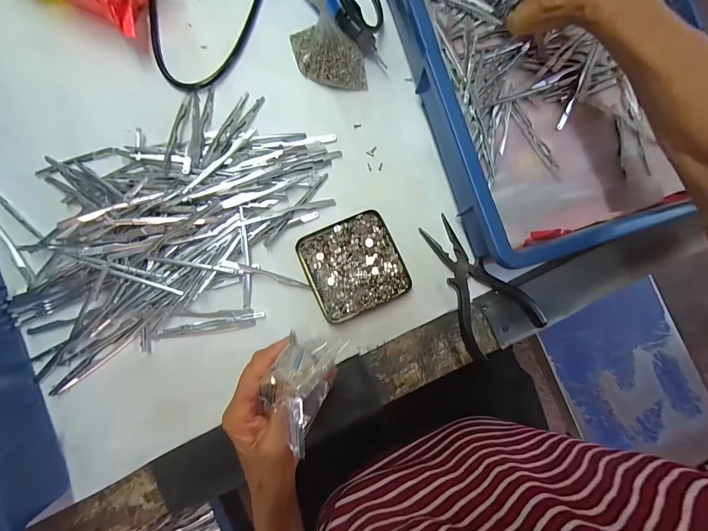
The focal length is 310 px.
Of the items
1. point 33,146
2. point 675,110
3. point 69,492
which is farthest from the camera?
point 33,146

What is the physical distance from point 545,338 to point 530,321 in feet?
2.246

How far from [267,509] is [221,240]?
0.237 meters

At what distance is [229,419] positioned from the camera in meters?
0.242

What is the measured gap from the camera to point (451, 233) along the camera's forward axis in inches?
13.40

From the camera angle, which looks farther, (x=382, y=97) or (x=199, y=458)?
(x=382, y=97)

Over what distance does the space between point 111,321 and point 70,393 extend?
0.273 ft

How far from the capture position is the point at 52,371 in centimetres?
30.2

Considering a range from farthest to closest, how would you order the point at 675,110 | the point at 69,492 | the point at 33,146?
1. the point at 33,146
2. the point at 69,492
3. the point at 675,110

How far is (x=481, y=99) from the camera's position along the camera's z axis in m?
0.354

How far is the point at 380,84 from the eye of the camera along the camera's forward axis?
0.363 metres

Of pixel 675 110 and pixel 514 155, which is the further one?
pixel 514 155

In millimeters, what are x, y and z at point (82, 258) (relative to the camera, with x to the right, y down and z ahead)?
(-257, -6, 295)

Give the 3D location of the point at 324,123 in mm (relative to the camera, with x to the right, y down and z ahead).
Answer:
(-34, -159, 351)

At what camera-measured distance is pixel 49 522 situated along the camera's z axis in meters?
0.292

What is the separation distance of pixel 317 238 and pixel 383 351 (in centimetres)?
13.7

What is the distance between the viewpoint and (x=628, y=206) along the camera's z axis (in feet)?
1.149

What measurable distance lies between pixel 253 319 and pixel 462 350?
8.73 inches

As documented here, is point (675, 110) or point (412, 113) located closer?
point (675, 110)

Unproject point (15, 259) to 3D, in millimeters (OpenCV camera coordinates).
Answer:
(-336, -6, 310)

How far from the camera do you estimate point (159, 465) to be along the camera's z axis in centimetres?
28.4

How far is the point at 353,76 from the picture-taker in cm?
34.6

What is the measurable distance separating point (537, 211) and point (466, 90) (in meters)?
0.157
